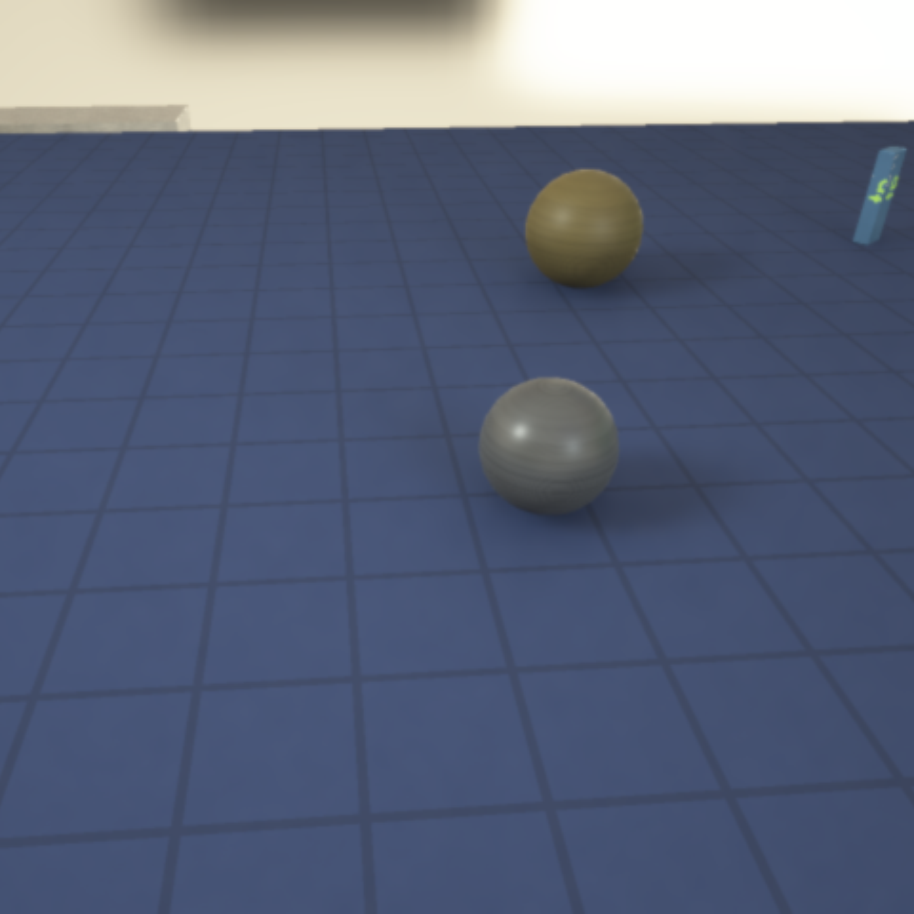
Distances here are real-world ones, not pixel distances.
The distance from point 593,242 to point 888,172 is 23.9 cm.
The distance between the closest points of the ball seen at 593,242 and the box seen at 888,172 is 18.8 cm.
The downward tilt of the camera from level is 32 deg.
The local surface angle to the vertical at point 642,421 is 90 deg.
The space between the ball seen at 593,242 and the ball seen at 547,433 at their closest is 18.0 cm.
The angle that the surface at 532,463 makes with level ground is 75 deg.
